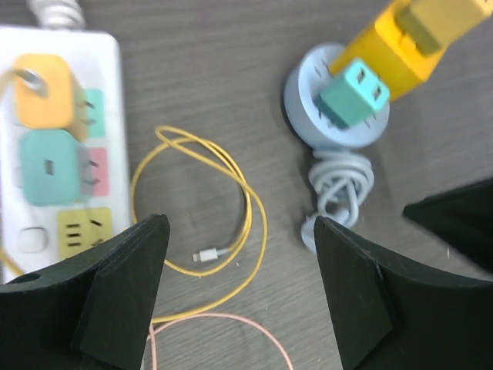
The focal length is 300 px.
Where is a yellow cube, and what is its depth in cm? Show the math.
Location: (60, 108)
Endpoints: (48, 53), (52, 128)
Size in the image = √((52 − 48)² + (128 − 53)²) = 75 px
Physical size ≈ 4.2 cm
Distance = focal length × physical size ÷ size in the image = 300 × 4.2 ÷ 75 = 16.8 cm
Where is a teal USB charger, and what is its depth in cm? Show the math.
Location: (357, 94)
Endpoints: (331, 119), (376, 75)
Size in the image = √((376 − 331)² + (119 − 75)²) = 63 px
Physical size ≈ 4.9 cm
Distance = focal length × physical size ÷ size in the image = 300 × 4.9 ÷ 63 = 23.3 cm
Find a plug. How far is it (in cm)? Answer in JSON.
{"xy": [435, 23], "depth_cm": 20.8}
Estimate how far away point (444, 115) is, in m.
0.359
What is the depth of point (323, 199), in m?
0.281
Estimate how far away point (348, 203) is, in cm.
28.9
